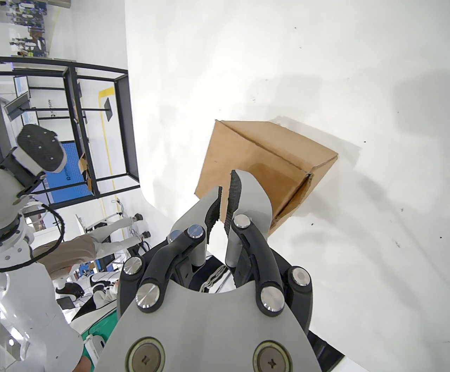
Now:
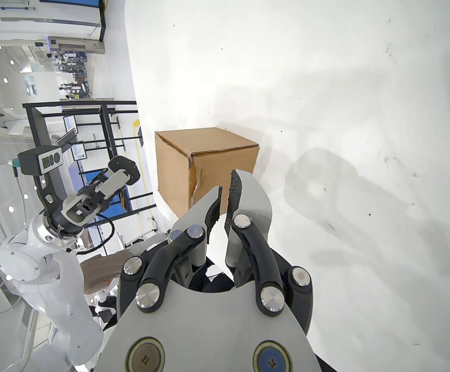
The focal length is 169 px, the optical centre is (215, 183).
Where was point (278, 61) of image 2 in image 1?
[379, 65]
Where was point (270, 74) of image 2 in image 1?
[363, 77]
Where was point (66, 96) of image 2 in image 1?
[18, 53]
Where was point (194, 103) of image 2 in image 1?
[232, 85]
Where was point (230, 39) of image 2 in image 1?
[309, 21]
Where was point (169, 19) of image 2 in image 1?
out of view
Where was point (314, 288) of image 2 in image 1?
[359, 296]
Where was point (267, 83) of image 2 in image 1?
[356, 85]
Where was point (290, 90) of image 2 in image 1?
[387, 100]
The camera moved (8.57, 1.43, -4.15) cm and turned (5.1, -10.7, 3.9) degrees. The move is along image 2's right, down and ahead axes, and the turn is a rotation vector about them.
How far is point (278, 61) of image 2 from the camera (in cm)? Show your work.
In image 1: (379, 65)
Lens distortion: too large to triangulate
Estimated depth ≈ 13.7 cm
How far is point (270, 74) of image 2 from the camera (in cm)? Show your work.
In image 1: (363, 77)
Lens distortion: too large to triangulate
Estimated depth ≈ 14.7 cm
